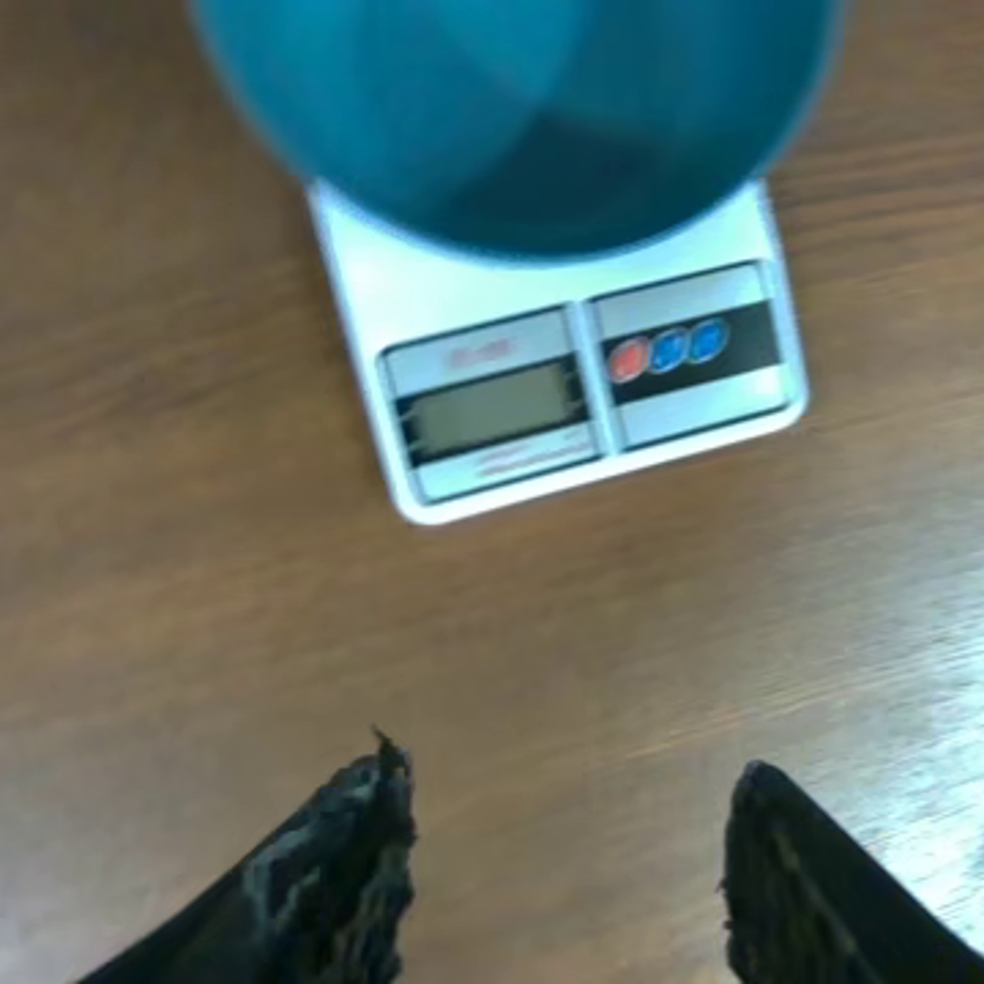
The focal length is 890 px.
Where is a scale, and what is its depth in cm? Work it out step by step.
Pixel: (556, 373)
Edge pixels: (353, 361), (780, 244)
Span in the image = sqrt((780 - 353)^2 + (361 - 244)^2) = 443 px
Physical span: about 15.7 cm
Depth = focal length * physical span / span in the image = 890 * 15.7 / 443 = 31.5 cm
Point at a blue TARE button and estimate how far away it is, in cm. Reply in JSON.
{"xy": [712, 329], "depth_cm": 31.9}
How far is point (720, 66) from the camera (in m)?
0.279
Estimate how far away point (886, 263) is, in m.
0.352
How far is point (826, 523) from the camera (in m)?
0.348
